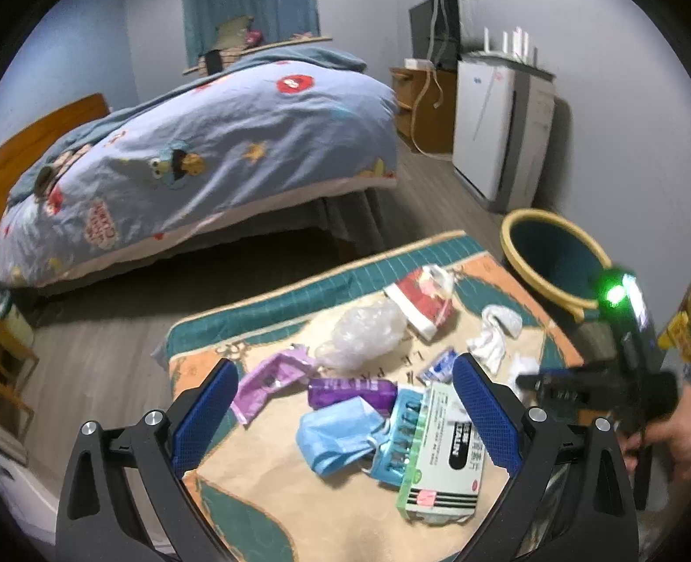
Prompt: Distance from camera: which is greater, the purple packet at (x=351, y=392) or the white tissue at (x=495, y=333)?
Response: white tissue

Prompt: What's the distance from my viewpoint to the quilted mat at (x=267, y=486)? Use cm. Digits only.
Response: 20.3

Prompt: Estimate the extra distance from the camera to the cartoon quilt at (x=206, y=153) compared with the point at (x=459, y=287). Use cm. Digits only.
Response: 10.8

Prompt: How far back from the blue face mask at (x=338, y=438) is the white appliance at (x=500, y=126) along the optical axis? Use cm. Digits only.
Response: 47.6

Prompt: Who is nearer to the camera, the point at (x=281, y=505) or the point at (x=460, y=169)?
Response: point at (x=281, y=505)

